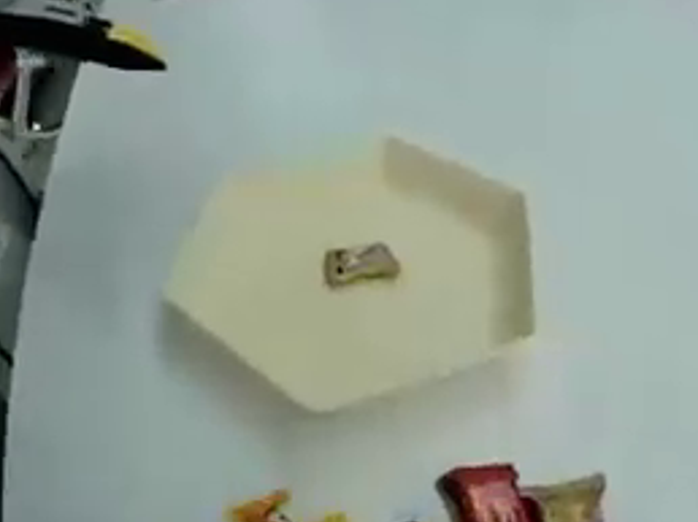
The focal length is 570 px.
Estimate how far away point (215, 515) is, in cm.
24.3
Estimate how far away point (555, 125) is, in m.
0.473
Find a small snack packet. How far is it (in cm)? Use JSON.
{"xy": [485, 499], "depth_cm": 23.4}
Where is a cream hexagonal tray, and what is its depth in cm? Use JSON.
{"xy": [363, 339], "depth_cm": 30.7}
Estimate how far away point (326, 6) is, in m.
0.693
